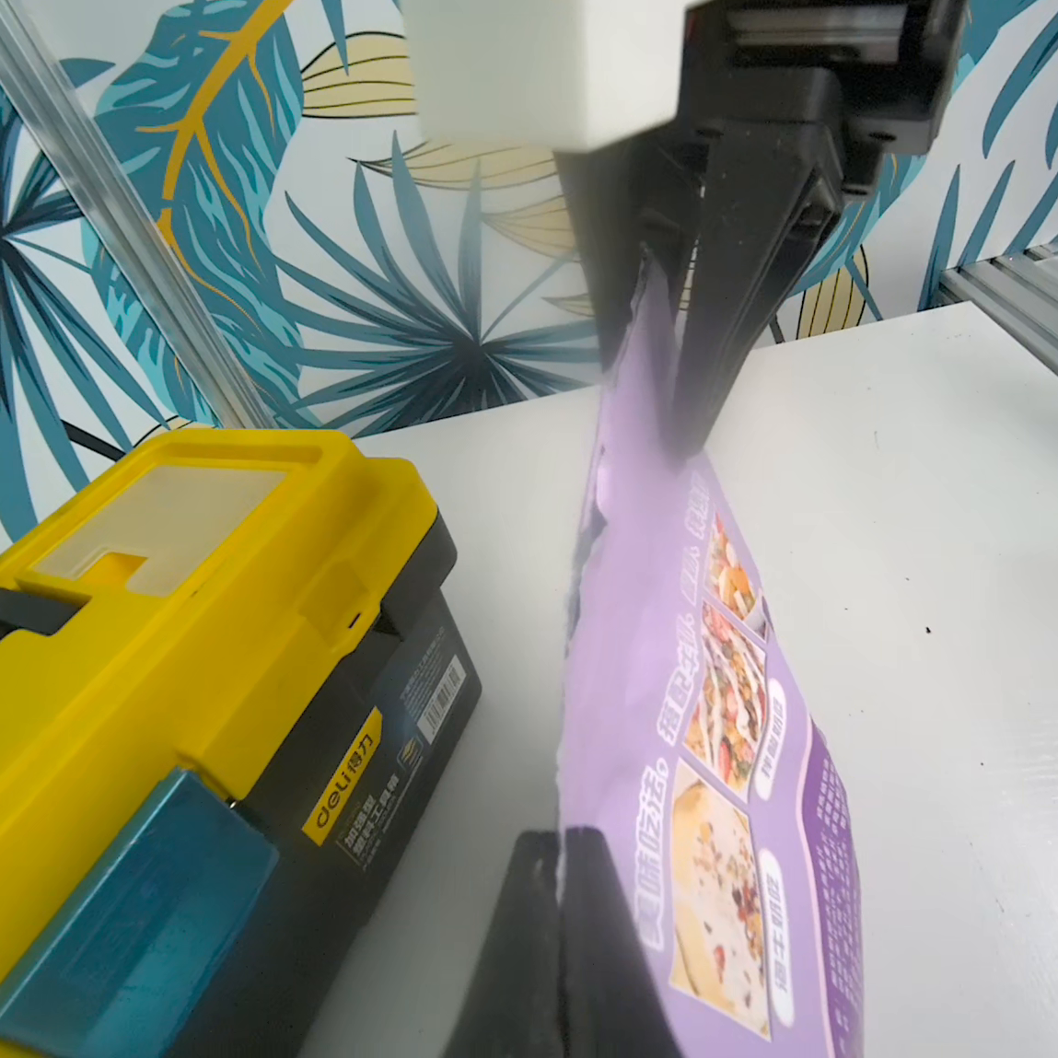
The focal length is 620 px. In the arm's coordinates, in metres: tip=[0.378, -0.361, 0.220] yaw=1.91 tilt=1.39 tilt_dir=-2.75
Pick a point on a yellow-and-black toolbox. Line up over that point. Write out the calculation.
Yellow-and-black toolbox: at (56, 699)
Where the gripper would land: below the picture
Offset right in the picture ≈ -0.171 m
Offset up in the picture ≈ 0.074 m
Picture right, in the arm's axes = (cos(yaw), sin(yaw)) = (cos(1.91), sin(1.91)) = (-0.333, 0.943)
Picture up, in the arm's axes = (-sin(yaw), cos(yaw)) = (-0.943, -0.333)
Move = offset right * picture right + offset up * picture up = -0.171 * (-0.333, 0.943) + 0.074 * (-0.943, -0.333) = (-0.013, -0.186) m
New position = tip + move = (0.378, -0.361) + (-0.013, -0.186) = (0.365, -0.547) m
Distance to move = sqrt((-0.013)^2 + (-0.186)^2) = 0.186 m
Lined up to begin with (within 0.02 m)? 0.186 >= 0.02, so no
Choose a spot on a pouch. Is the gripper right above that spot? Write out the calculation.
Pouch: at (718, 719)
Where the gripper would land: below the picture
Offset right in the picture ≈ 0.029 m
Offset up in the picture ≈ 0.043 m
Picture right, in the arm's axes = (cos(yaw), sin(yaw)) = (cos(1.91), sin(1.91)) = (-0.333, 0.943)
Picture up, in the arm's axes = (-sin(yaw), cos(yaw)) = (-0.943, -0.333)
Move = offset right * picture right + offset up * picture up = 0.029 * (-0.333, 0.943) + 0.043 * (-0.943, -0.333) = (-0.050, 0.013) m
New position = tip + move = (0.378, -0.361) + (-0.050, 0.013) = (0.328, -0.348) m
Distance to move = sqrt((-0.050)^2 + 0.013^2) = 0.052 m
Lined up (within 0.02 m)? 0.052 >= 0.02, so no
